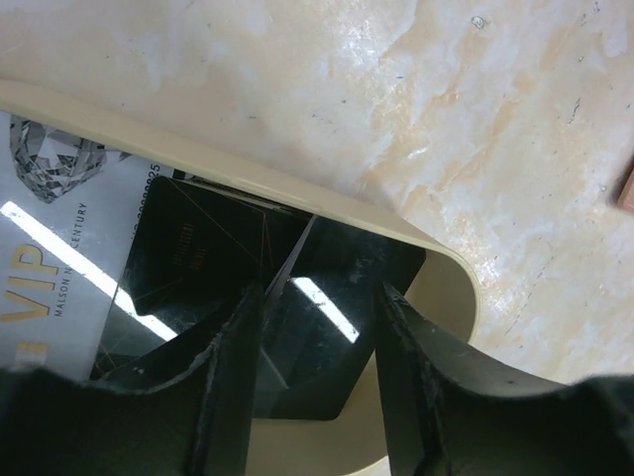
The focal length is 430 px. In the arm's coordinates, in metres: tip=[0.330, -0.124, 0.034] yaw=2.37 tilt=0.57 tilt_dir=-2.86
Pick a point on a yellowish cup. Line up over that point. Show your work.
Yellowish cup: at (287, 194)
Spot straight below the gripper: (309, 280)
Offset right in the picture ≈ -0.014 m
Offset up in the picture ≈ 0.041 m
Picture right, in the arm's axes = (cos(yaw), sin(yaw)) = (cos(2.37), sin(2.37)) = (-0.717, 0.697)
Picture up, in the arm's axes = (-sin(yaw), cos(yaw)) = (-0.697, -0.717)
Move = offset right * picture right + offset up * picture up = -0.014 * (-0.717, 0.697) + 0.041 * (-0.697, -0.717) = (-0.019, -0.039) m
New position = tip + move = (0.330, -0.124) + (-0.019, -0.039) = (0.311, -0.163) m
Length of the move = sqrt((-0.019)^2 + (-0.039)^2) = 0.043 m
Lined up to begin with (within 0.02 m)? 0.043 >= 0.02, so no
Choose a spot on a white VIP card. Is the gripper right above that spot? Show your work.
White VIP card: at (20, 247)
Spot straight below the gripper: (309, 280)
Offset right in the picture ≈ -0.087 m
Offset up in the picture ≈ 0.025 m
Picture right, in the arm's axes = (cos(yaw), sin(yaw)) = (cos(2.37), sin(2.37)) = (-0.717, 0.697)
Picture up, in the arm's axes = (-sin(yaw), cos(yaw)) = (-0.697, -0.717)
Move = offset right * picture right + offset up * picture up = -0.087 * (-0.717, 0.697) + 0.025 * (-0.697, -0.717) = (0.045, -0.079) m
New position = tip + move = (0.330, -0.124) + (0.045, -0.079) = (0.375, -0.203) m
Length of the move = sqrt(0.045^2 + (-0.079)^2) = 0.091 m
Lined up (within 0.02 m)? 0.091 >= 0.02, so no
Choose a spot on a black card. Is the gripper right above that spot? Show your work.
Black card: at (337, 316)
Spot straight below the gripper: (309, 280)
Offset right in the picture ≈ 0.011 m
Offset up in the picture ≈ -0.017 m
Picture right, in the arm's axes = (cos(yaw), sin(yaw)) = (cos(2.37), sin(2.37)) = (-0.717, 0.697)
Picture up, in the arm's axes = (-sin(yaw), cos(yaw)) = (-0.697, -0.717)
Move = offset right * picture right + offset up * picture up = 0.011 * (-0.717, 0.697) + (-0.017) * (-0.697, -0.717) = (0.004, 0.020) m
New position = tip + move = (0.330, -0.124) + (0.004, 0.020) = (0.334, -0.104) m
Length of the move = sqrt(0.004^2 + 0.020^2) = 0.02040 m
Lined up (within 0.02 m)? 0.02040 >= 0.02, so no
